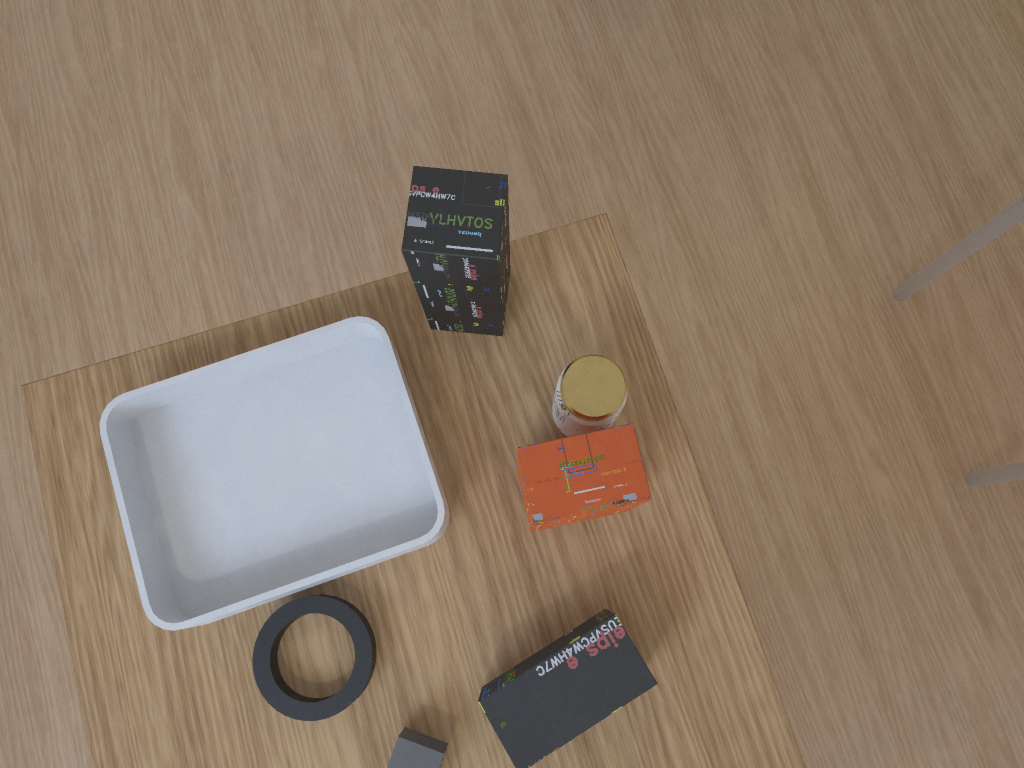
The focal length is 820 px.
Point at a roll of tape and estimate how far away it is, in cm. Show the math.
Pixel: (273, 676)
Edge pixels: (314, 595), (314, 720)
Size in pixels = 720 - 595 = 125 px
Real size ≈ 10.7 cm
Depth = focal length × real size / size in pixels = 820 × 10.7 / 125 = 70.2 cm
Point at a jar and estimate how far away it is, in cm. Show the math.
Pixel: (589, 395)
Edge pixels: (553, 400), (626, 385)
Size in pixels = √((626 - 553)² + (400 - 385)²) = 75 px
Real size ≈ 6.3 cm
Depth = focal length × real size / size in pixels = 820 × 6.3 / 75 = 68.9 cm
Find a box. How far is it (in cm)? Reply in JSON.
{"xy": [459, 248], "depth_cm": 61.1}
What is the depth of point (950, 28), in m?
1.75
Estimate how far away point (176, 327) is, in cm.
162.1
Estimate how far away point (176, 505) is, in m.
0.78
